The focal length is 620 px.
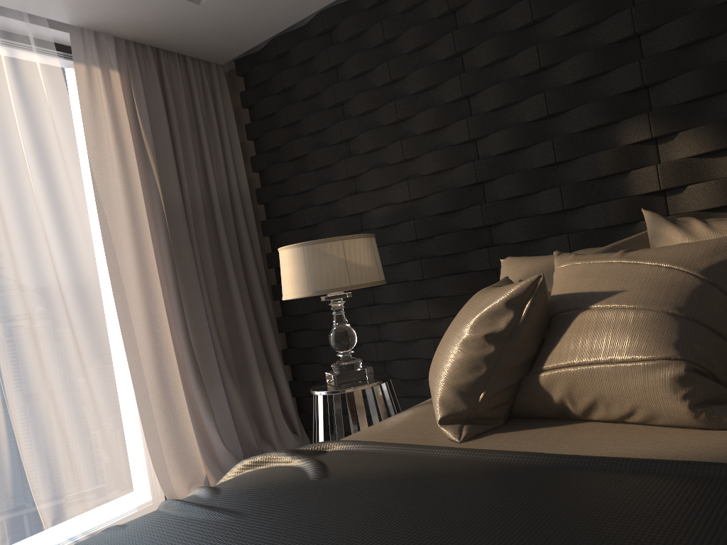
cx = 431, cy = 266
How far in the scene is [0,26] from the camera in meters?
2.83

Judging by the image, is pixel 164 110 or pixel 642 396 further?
pixel 164 110

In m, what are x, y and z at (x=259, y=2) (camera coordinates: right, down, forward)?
(-0.87, -1.32, 3.14)

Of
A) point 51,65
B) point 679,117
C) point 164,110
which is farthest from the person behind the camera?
point 164,110

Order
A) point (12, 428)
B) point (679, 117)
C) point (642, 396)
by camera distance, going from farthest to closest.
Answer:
point (12, 428)
point (679, 117)
point (642, 396)

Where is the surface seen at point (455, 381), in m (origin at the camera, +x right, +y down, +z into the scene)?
(0.06, 0.30, 1.60)

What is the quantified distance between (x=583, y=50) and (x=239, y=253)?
90.0 inches

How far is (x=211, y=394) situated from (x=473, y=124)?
199 cm

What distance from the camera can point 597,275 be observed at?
1598 millimetres

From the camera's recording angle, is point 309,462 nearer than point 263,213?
Yes

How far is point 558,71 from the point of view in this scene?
258 cm

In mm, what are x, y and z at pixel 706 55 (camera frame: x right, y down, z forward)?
(981, -754, 2235)

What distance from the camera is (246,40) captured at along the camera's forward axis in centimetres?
357

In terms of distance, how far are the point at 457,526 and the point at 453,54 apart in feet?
7.59

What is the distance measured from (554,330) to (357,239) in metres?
1.26

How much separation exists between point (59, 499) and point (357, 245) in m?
1.72

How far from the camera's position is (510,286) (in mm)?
1604

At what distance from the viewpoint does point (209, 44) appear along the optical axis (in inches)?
140

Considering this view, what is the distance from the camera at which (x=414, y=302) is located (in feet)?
10.3

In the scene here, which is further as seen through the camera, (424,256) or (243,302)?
(243,302)

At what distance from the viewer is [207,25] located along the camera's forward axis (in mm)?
3297

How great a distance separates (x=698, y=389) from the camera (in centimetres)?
131

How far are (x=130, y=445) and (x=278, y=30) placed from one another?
2.33 meters
